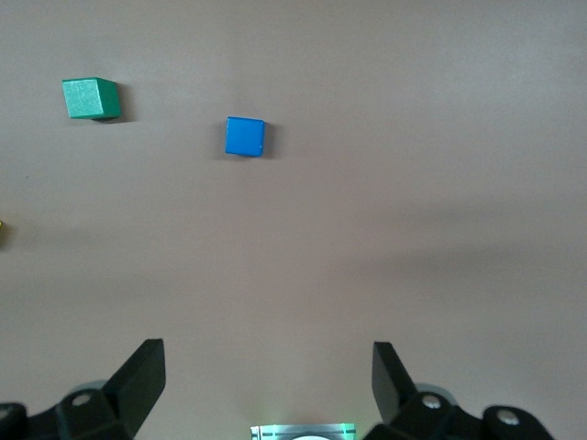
The green block near column 90, row 96 sits 47 centimeters from the camera.
The estimated distance from the blue block near column 245, row 133 to the green block near column 90, row 96 is 21 centimeters.
The blue block near column 245, row 133 has a width of 5 centimeters.
The distance from the camera to the blue block near column 245, row 133 comes out to 48 centimeters.
